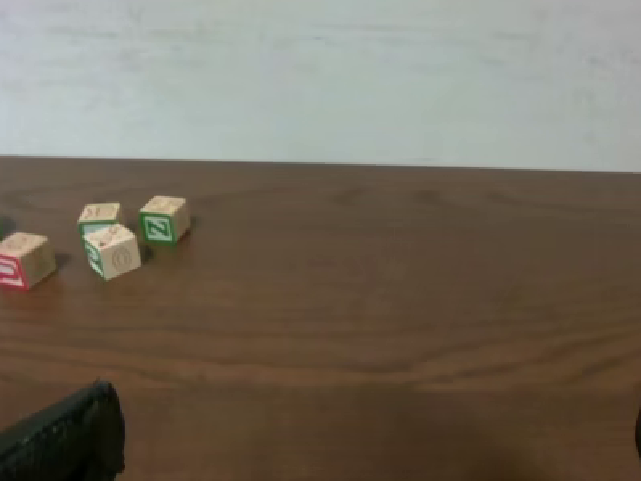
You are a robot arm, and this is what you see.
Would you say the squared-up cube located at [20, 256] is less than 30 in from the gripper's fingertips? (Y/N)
Y
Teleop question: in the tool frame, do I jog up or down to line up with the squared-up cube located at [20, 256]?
down
